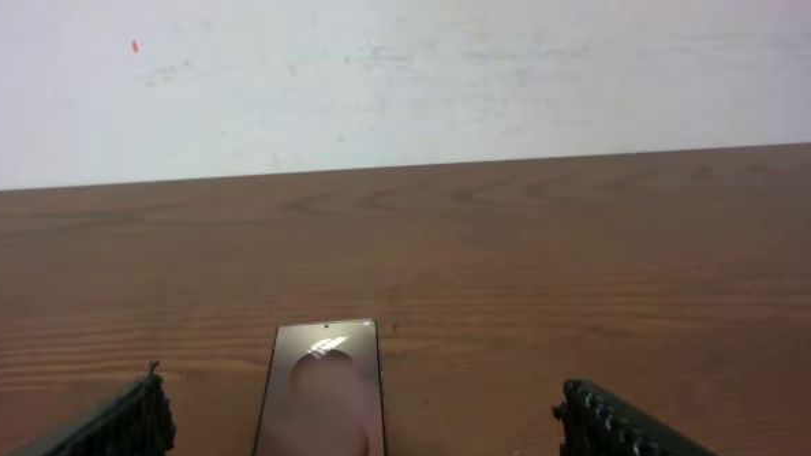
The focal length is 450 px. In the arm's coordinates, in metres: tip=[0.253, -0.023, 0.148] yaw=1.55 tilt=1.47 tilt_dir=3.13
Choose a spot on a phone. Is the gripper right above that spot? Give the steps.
Phone: at (321, 434)
Where the gripper would land: below the image
Offset right in the image ≈ -0.035 m
Offset up in the image ≈ 0.102 m
Image right, in the arm's axes = (cos(yaw), sin(yaw)) = (cos(1.55), sin(1.55)) = (0.021, 1.000)
Image up, in the arm's axes = (-sin(yaw), cos(yaw)) = (-1.000, 0.021)
Move = offset right × image right + offset up × image up = -0.035 × (0.021, 1.000) + 0.102 × (-1.000, 0.021) = (-0.103, -0.033) m
Target = tip + move = (0.253, -0.023) + (-0.103, -0.033) = (0.150, -0.056) m
Distance to move = √((-0.103)² + (-0.033)²) = 0.108 m
Lined up (within 0.02 m)? 0.108 ≥ 0.02, so no
